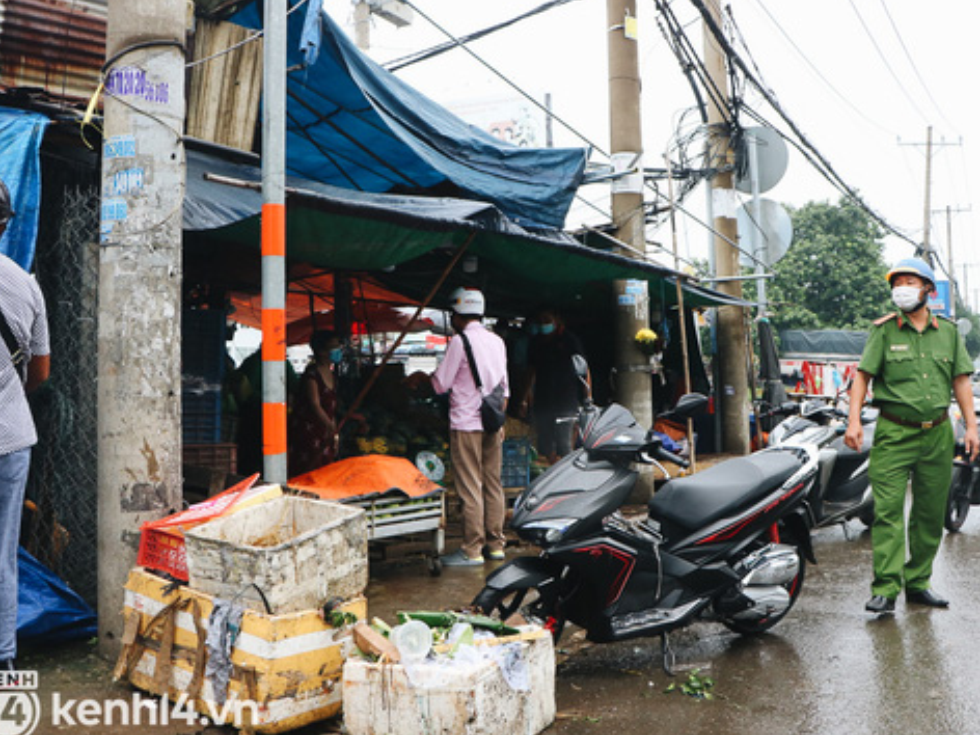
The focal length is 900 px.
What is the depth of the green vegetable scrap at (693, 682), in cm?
396.6
